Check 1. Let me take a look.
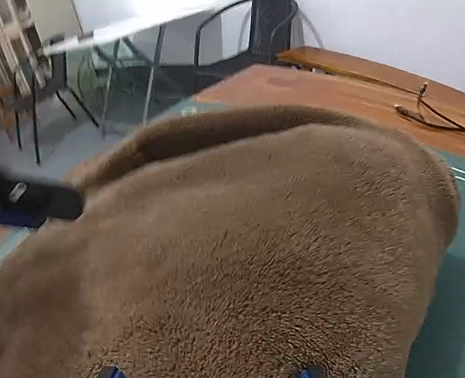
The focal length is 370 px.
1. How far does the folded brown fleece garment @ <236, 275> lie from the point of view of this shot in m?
0.12 metres
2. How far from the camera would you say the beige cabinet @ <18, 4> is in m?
2.61 metres
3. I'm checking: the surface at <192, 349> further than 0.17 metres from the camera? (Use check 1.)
no
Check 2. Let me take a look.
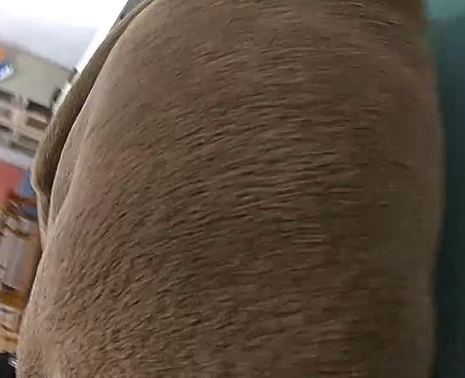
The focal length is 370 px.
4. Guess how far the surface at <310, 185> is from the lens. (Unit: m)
0.08 metres
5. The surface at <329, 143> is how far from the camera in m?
0.08 metres
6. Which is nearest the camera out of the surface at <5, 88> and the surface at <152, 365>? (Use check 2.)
the surface at <152, 365>
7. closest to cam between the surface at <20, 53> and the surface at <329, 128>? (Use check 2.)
the surface at <329, 128>
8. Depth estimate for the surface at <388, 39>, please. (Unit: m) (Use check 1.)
1.63 metres
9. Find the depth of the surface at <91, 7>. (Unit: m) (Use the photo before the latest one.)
2.68 metres
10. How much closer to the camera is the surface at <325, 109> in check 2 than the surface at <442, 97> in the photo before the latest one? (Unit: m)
1.24 metres
